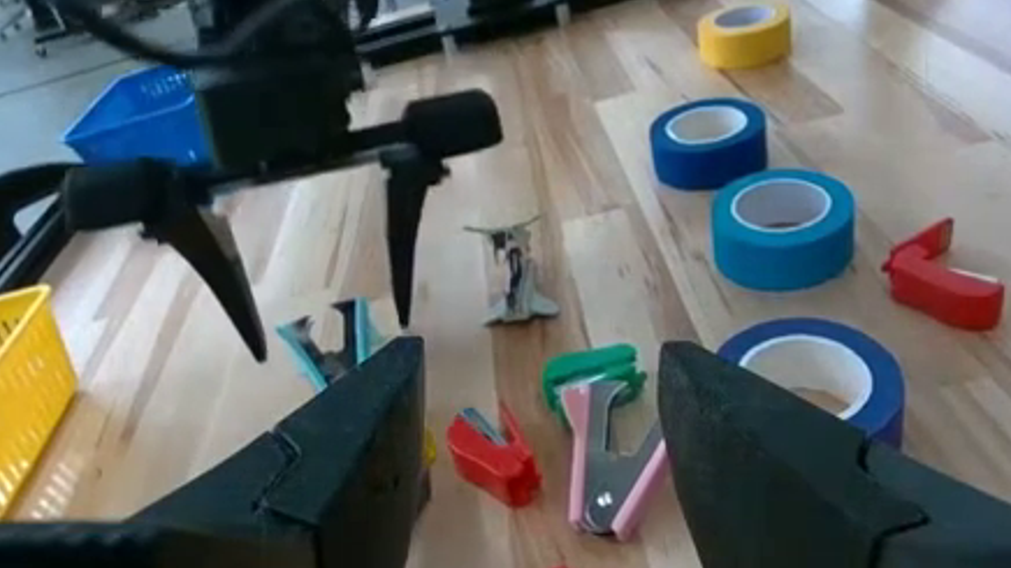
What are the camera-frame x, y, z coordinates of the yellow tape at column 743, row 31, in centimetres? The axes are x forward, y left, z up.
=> (50.8, -18.0, 15.3)
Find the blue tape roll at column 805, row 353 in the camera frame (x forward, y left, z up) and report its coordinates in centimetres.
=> (26.7, -11.7, -3.4)
